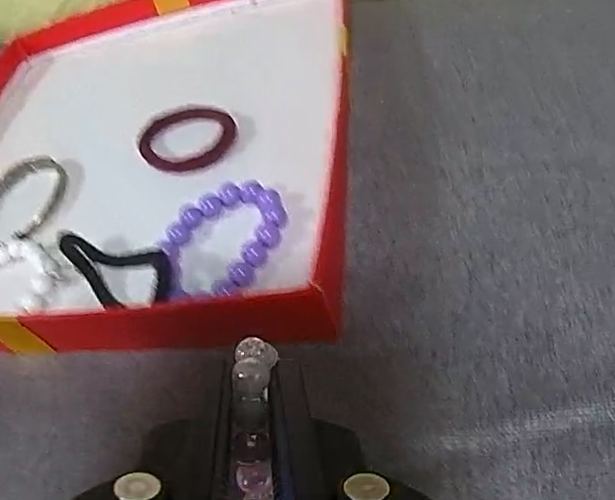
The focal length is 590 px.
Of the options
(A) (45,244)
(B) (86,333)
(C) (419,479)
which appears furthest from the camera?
(A) (45,244)

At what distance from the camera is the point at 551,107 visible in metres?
0.247

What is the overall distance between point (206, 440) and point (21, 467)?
140 millimetres

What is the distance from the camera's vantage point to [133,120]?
1.026ft

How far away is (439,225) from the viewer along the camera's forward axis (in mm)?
217

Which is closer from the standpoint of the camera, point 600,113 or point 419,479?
point 419,479

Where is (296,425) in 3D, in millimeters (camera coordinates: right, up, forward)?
(-1, -30, 97)

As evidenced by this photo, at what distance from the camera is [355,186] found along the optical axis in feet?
0.792

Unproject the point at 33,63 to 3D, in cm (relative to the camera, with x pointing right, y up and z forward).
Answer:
(-21.6, 14.9, 41.1)

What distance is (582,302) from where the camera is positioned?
0.182m

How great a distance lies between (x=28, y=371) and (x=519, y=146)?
22.7cm

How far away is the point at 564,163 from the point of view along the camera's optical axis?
0.223m

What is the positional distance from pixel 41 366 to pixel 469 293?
169 millimetres

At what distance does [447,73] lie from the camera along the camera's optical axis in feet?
0.919

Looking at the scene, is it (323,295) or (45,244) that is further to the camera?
(45,244)

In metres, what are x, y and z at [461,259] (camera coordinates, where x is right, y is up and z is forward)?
(0.056, -0.004, 0.205)

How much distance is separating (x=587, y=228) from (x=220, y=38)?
0.822 ft

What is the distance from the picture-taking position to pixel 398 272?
0.208 meters

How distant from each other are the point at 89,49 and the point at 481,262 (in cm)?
33.4

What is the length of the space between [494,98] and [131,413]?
20.9 centimetres

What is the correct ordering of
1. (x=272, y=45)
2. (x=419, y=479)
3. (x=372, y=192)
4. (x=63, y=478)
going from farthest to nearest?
(x=272, y=45) → (x=372, y=192) → (x=63, y=478) → (x=419, y=479)

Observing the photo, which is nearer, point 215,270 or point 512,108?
point 215,270

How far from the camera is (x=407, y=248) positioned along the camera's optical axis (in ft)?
0.703
